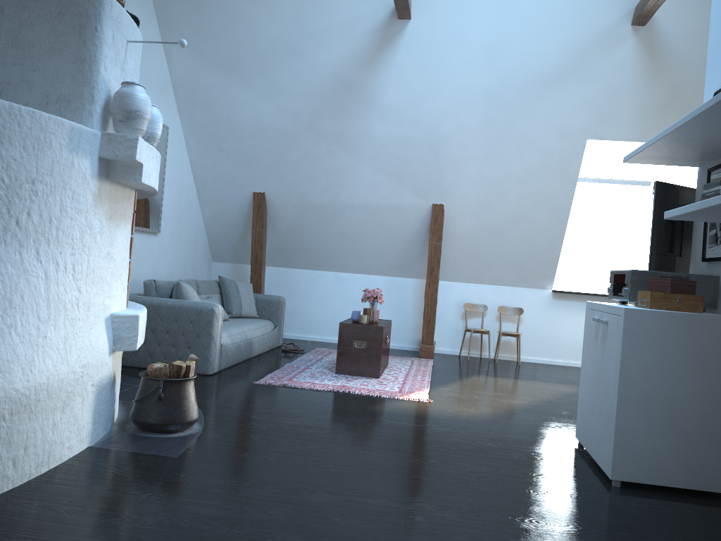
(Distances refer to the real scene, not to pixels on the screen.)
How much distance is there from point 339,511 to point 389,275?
5816 mm

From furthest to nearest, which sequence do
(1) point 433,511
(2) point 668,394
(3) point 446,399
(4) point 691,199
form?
(3) point 446,399 > (4) point 691,199 > (2) point 668,394 > (1) point 433,511

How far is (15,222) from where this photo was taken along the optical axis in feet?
8.92

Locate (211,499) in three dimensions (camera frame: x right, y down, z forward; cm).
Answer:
(-62, 95, 260)

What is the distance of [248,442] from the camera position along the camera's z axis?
3464 mm

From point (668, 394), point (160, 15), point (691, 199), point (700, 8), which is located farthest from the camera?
point (160, 15)

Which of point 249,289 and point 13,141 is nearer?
point 13,141

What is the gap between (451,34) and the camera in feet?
20.2

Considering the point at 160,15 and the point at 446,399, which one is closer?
the point at 446,399

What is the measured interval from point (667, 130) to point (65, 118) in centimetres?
308

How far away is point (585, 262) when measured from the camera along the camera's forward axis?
23607mm

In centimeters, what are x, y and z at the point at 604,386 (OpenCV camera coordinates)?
(135, 64, 345)

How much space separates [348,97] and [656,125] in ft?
10.6

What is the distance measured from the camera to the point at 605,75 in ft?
20.3

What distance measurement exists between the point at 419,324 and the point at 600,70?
3755mm

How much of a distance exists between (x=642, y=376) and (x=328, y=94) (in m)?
4.70

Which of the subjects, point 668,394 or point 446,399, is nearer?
point 668,394

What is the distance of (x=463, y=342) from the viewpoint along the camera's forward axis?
803cm

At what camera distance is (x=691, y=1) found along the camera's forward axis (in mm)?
5641

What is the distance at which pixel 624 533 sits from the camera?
2.59 metres

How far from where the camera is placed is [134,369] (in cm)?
533

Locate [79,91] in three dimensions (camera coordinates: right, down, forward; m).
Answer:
(-1.42, -0.91, 3.16)

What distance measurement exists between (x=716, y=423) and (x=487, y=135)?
430 cm
